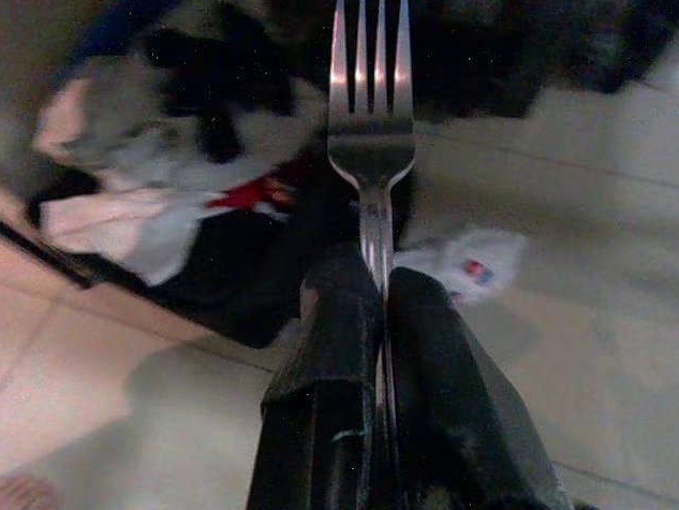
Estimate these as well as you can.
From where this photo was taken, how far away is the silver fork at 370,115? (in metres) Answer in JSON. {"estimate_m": 0.123}
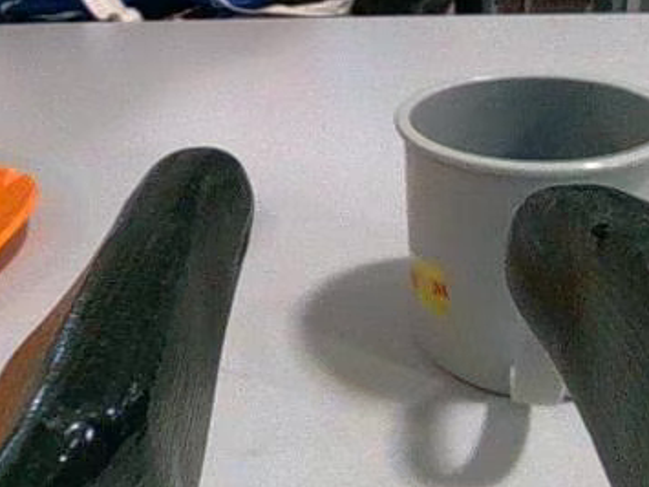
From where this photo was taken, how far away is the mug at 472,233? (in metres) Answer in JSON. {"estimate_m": 0.209}
